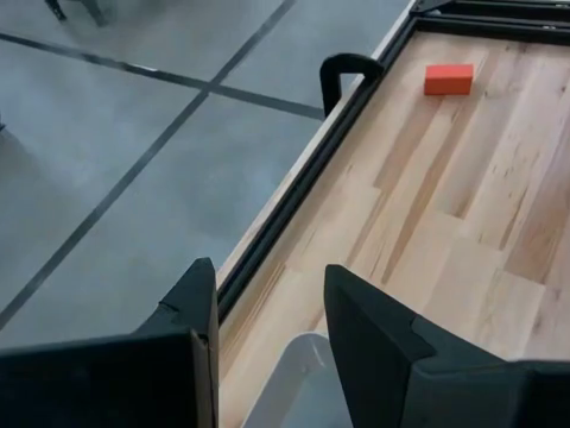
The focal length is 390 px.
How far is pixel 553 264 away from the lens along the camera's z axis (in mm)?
400

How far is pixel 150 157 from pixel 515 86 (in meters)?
1.763

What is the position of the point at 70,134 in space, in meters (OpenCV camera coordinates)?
(-1.304, -0.480, 2.260)

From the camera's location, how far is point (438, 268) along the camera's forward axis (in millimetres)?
423

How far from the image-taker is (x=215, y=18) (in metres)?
2.685

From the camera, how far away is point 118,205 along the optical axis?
182.8 cm

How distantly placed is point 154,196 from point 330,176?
1450 millimetres

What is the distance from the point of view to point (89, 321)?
1.484 m

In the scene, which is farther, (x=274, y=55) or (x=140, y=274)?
(x=274, y=55)

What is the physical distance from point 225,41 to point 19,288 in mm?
1864

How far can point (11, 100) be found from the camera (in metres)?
2.656

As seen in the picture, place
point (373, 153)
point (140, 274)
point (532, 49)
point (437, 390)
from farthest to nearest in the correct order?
point (140, 274)
point (532, 49)
point (373, 153)
point (437, 390)

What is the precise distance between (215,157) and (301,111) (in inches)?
19.13

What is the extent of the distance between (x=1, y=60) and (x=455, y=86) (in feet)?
12.505

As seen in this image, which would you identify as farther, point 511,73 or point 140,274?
point 140,274

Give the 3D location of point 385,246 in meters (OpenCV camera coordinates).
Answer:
(0.115, 0.038, 0.450)

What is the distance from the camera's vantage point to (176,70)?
240.6 cm

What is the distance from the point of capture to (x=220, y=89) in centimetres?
218.5

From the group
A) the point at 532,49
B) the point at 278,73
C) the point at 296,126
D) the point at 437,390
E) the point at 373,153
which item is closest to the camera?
the point at 437,390

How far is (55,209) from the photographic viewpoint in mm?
1905

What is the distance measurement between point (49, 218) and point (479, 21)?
198.9 cm

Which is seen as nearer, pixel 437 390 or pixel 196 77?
pixel 437 390

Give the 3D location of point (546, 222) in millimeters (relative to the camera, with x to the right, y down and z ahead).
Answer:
(281, 10, 427)
